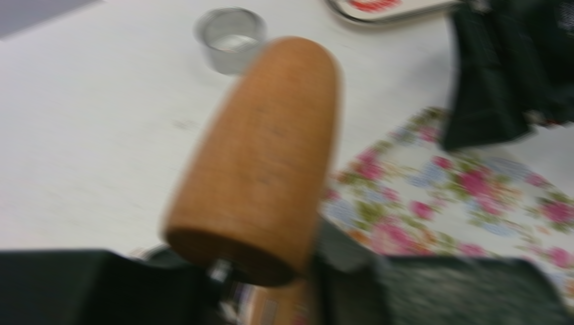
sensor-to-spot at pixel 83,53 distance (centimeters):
35.6
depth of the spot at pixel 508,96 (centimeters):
19.3
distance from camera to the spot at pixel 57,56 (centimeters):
35.6
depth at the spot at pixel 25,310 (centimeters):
2.9
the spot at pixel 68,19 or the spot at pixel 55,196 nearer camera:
spot at pixel 55,196
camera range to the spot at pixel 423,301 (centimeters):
3.0
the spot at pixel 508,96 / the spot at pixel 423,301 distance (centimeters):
22.0
